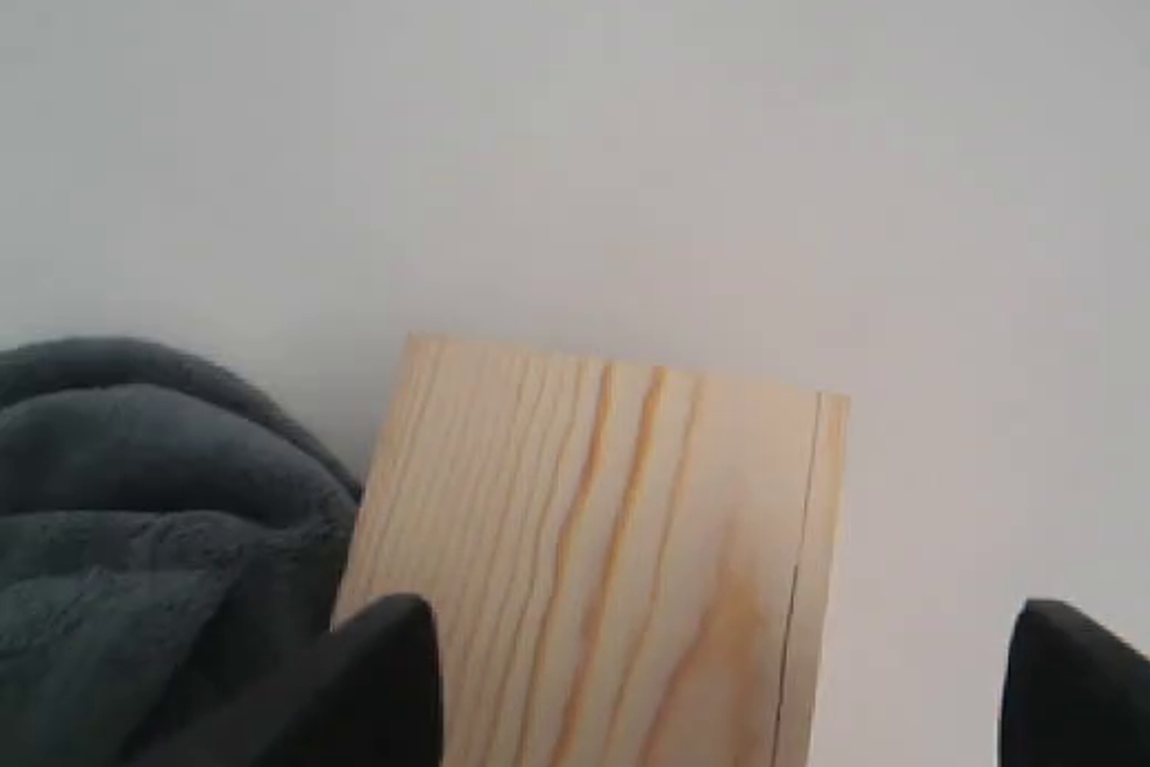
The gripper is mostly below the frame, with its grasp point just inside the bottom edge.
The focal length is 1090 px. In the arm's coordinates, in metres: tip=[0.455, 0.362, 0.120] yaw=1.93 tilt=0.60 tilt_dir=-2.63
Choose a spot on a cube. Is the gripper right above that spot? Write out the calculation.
Cube: pixel (601, 601)
Where the gripper would land: (739, 726)
Gap right in the picture ≈ -0.021 m
Gap up in the picture ≈ 0.018 m
Picture right, in the arm's axes = (cos(yaw), sin(yaw)) = (cos(1.93), sin(1.93)) = (-0.352, 0.936)
Picture up, in the arm's axes = (-sin(yaw), cos(yaw)) = (-0.936, -0.352)
Move = gap right × picture right + gap up × picture up = -0.021 × (-0.352, 0.936) + 0.018 × (-0.936, -0.352) = (-0.009, -0.026) m
New position = tip + move = (0.455, 0.362) + (-0.009, -0.026) = (0.446, 0.336) m
Length of the move = √((-0.009)² + (-0.026)²) = 0.028 m
Lined up (within 0.02 m)? 0.028 ≥ 0.02, so no
